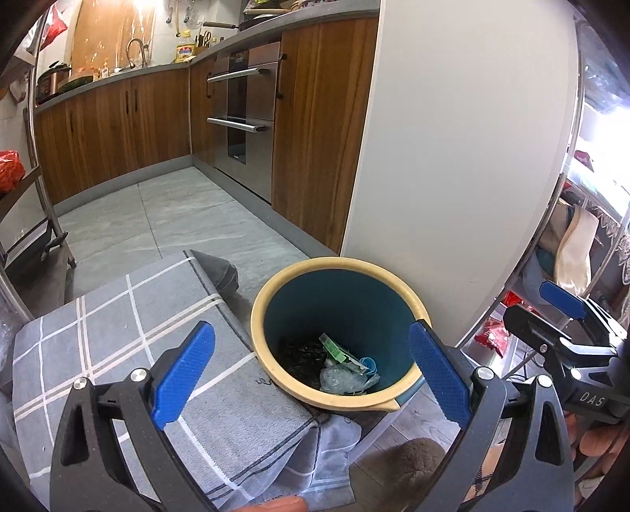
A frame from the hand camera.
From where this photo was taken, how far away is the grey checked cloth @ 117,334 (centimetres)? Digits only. 27.8
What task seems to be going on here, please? It looks as though the gripper is being used to put rubbish into a bin or take it out.
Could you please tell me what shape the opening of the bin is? The opening of the bin is round.
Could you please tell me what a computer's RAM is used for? Temporarily storing data in use
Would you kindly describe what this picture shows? A gripper with blue pads is held over a round bin containing some rubbish, beside a grey checked cloth, with a kitchen of wooden cabinets in the background.
